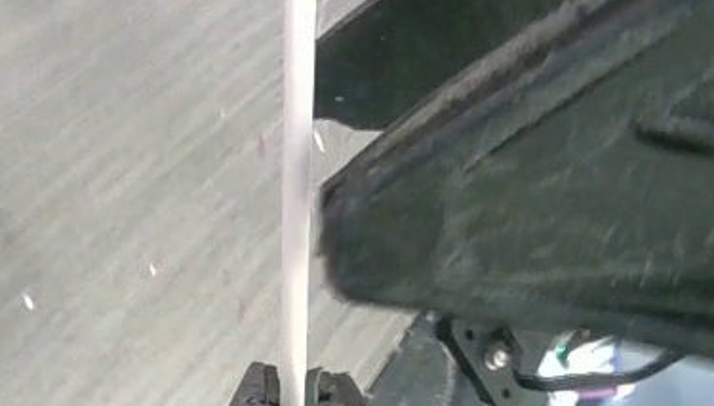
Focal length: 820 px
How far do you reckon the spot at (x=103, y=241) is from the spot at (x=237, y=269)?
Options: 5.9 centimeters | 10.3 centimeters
5.9 centimeters
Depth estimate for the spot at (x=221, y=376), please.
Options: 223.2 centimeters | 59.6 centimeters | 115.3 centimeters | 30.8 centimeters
30.8 centimeters
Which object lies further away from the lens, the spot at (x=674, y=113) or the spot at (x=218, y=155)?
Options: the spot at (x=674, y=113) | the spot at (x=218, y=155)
the spot at (x=218, y=155)
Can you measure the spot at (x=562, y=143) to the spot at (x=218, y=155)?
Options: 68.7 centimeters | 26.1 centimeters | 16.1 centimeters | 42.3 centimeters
26.1 centimeters
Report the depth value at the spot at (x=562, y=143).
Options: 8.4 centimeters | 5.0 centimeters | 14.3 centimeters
8.4 centimeters
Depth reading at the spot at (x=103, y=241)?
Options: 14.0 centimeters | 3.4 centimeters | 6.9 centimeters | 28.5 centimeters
28.5 centimeters
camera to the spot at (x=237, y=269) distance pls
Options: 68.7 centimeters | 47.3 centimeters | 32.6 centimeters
32.6 centimeters
